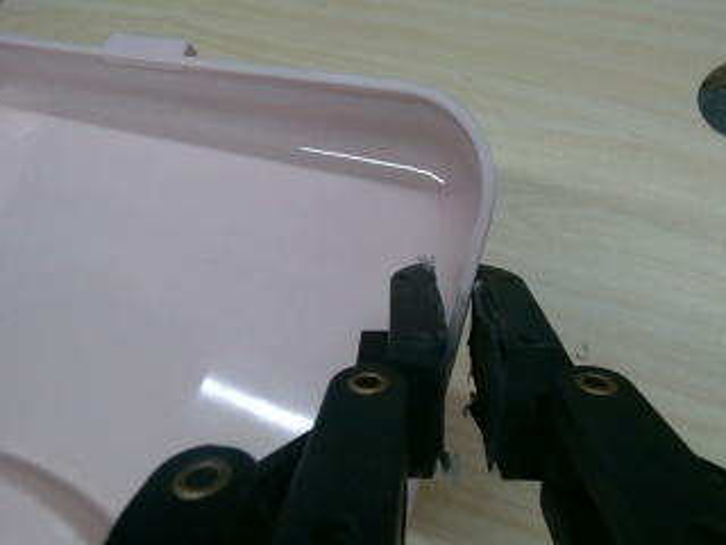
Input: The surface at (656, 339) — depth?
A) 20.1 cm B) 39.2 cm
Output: A) 20.1 cm
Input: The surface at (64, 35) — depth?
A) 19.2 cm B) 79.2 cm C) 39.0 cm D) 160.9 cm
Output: C) 39.0 cm
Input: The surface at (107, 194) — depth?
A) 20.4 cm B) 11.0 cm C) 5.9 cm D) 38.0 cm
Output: A) 20.4 cm
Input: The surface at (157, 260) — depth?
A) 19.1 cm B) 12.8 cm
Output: A) 19.1 cm
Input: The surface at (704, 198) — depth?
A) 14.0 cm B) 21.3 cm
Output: B) 21.3 cm
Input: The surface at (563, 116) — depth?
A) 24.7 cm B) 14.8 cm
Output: A) 24.7 cm
